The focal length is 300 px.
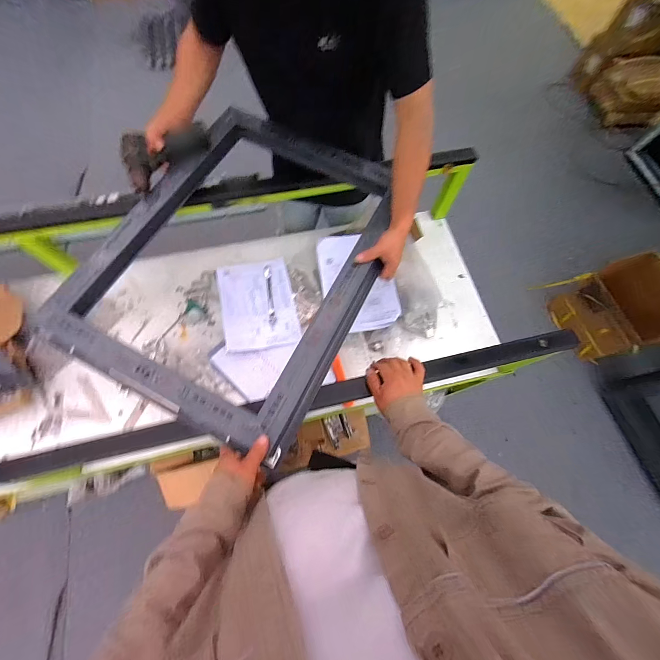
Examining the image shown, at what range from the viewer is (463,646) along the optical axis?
6.69 inches

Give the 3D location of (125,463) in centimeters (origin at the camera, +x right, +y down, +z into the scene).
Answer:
(-70.0, 45.8, 103.8)

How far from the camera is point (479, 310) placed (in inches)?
38.11

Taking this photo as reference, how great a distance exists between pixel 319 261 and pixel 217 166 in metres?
0.36

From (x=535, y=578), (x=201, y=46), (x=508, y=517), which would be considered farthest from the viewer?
(x=201, y=46)

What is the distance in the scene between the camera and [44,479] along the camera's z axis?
1.15 meters

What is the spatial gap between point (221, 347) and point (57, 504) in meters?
1.08

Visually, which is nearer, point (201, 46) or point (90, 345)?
point (90, 345)

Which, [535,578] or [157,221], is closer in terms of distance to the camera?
[535,578]

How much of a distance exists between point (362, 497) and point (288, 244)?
2.693ft

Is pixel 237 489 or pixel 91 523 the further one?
pixel 91 523

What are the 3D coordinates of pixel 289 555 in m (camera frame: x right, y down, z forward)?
(-0.038, 0.210, 0.283)

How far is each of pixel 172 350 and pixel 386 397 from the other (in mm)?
635

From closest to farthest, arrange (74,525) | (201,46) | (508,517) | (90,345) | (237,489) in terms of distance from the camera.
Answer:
(508,517) < (237,489) < (90,345) < (201,46) < (74,525)

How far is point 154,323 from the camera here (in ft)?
2.95

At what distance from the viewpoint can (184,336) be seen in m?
0.89

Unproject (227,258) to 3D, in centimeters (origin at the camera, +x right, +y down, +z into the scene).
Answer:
(-33.0, -23.2, 98.3)

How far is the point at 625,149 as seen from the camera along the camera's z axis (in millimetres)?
1880

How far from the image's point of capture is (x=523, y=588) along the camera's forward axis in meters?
0.21

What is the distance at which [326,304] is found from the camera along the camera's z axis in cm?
62.5

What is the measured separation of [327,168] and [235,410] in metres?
0.63

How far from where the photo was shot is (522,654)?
0.531 feet

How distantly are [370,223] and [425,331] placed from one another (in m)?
0.39
